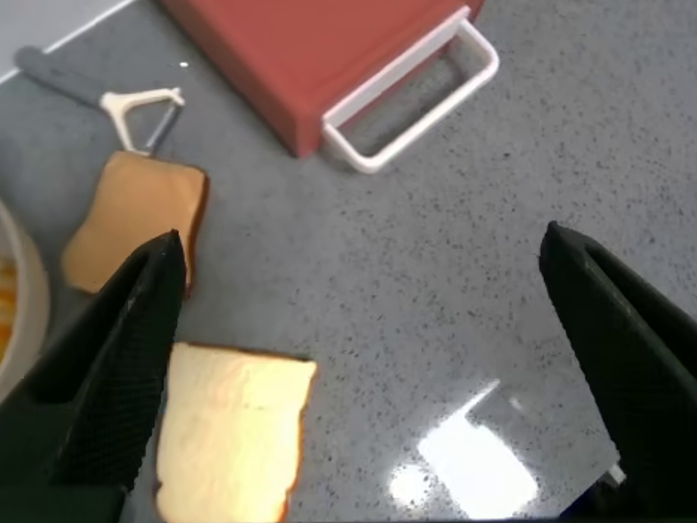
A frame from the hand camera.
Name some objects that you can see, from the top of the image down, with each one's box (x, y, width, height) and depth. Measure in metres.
1. peeler: [15, 46, 170, 110], 0.396 m
2. bread slice: [61, 152, 148, 145], 0.367 m

